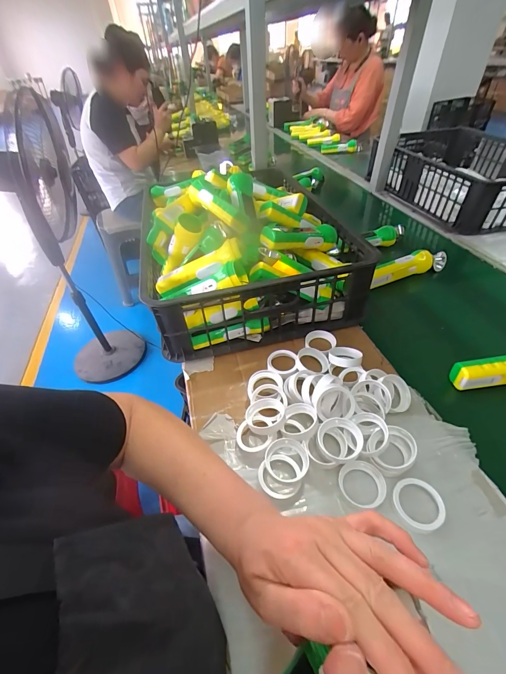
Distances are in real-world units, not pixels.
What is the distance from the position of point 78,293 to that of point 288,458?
1.329 meters

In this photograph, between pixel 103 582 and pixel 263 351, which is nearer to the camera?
pixel 103 582

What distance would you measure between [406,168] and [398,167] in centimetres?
6.0

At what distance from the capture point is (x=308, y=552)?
0.623 ft

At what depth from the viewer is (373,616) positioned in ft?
0.540

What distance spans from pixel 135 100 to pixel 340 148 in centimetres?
100.1

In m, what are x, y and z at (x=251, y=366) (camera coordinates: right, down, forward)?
(-0.003, 0.051, 0.514)

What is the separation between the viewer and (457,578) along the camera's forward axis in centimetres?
29.7

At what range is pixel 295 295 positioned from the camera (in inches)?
20.06

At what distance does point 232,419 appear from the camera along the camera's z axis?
43.5 centimetres

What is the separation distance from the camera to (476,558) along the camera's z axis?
12.06 inches

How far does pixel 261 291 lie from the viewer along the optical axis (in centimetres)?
46.6

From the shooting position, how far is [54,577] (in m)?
0.160

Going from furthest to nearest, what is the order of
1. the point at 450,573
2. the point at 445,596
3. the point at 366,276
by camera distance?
the point at 366,276
the point at 450,573
the point at 445,596

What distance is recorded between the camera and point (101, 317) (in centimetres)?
159.0

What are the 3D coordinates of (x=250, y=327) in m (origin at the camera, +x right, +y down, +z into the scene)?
(-0.004, -0.017, 0.527)

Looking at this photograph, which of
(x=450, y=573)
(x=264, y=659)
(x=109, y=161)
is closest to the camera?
(x=264, y=659)

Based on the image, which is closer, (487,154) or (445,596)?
(445,596)

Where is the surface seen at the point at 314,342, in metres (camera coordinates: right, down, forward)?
(0.114, 0.010, 0.549)

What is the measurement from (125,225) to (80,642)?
1.708 m

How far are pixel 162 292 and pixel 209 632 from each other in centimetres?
44.0

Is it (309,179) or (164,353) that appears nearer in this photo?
(164,353)
